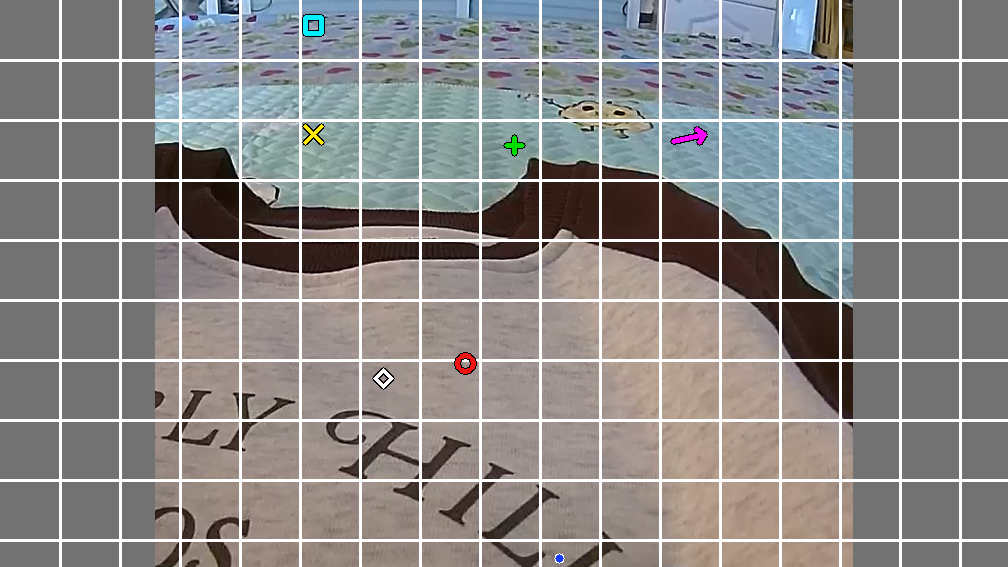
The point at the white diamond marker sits 7.6 in from the camera.
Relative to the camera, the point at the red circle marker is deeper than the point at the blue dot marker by 2.6 in.
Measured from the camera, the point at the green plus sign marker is 17.9 in away.
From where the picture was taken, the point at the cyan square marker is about 46.3 in away.
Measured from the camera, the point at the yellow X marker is 18.3 in away.
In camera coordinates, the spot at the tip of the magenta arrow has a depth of 20.9 in.
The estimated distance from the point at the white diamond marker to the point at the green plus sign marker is 11.3 in.
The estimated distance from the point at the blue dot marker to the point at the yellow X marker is 15.3 in.
